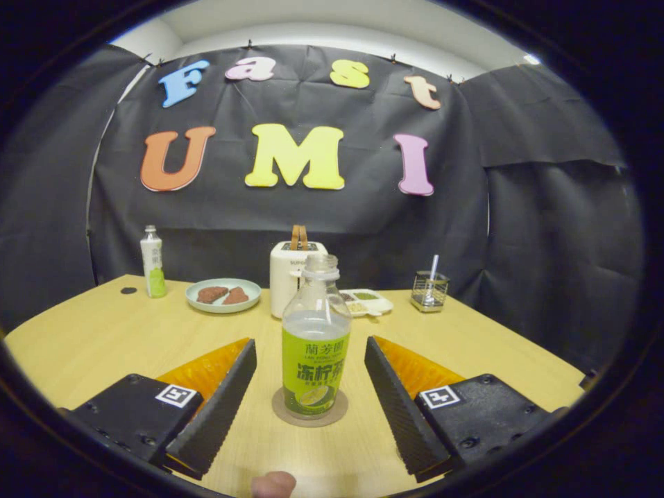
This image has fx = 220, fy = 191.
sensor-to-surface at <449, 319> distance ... 0.458 m
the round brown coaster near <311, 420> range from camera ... 0.162 m
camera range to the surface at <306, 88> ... 0.665 m
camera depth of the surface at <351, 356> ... 0.314 m
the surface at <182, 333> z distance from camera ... 0.300 m
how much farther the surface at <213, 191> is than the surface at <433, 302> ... 0.126 m
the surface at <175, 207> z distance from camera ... 0.598 m
